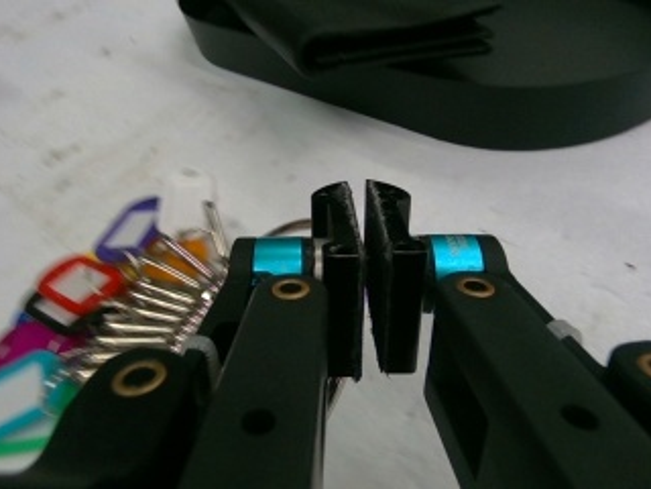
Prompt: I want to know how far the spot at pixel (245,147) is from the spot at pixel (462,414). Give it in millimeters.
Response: Around 174mm.

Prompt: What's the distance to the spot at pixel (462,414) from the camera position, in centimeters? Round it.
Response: Its depth is about 7cm.

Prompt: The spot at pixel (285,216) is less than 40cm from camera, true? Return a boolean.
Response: True

